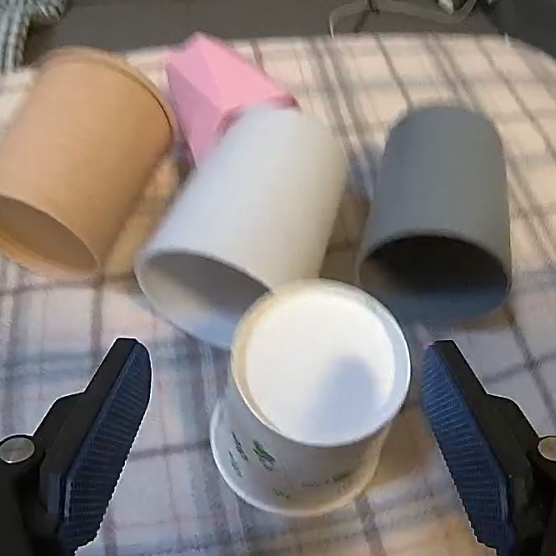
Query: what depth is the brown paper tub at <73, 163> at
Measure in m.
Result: 0.205 metres
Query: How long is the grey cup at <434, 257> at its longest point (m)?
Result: 0.108 metres
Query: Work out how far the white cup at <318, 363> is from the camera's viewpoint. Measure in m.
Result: 0.145 metres
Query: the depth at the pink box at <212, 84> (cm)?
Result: 26.5 centimetres
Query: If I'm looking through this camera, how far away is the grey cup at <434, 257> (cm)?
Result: 26.3 centimetres
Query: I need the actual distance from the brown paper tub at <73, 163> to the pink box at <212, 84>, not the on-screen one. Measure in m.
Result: 0.092 metres
